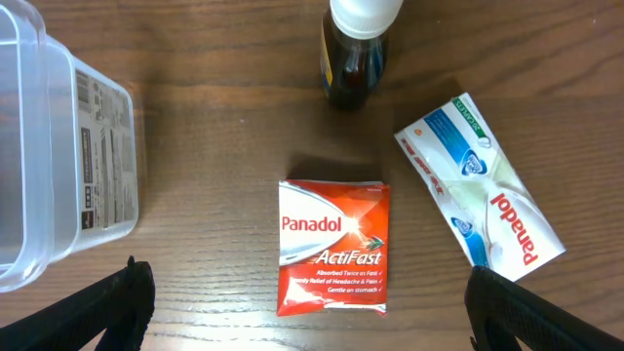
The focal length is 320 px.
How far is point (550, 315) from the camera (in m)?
0.066
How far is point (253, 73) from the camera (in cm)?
23.8
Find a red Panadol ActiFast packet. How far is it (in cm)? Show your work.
Pixel: (333, 248)
Endpoints: (332, 307), (334, 182)
Apparent size = sqrt((334 - 332)**2 + (307 - 182)**2) = 125 px
Real size ~ 7.7 cm
Depth = focal length * real size / apparent size = 320 * 7.7 / 125 = 19.7 cm
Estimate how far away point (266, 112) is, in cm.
23.6
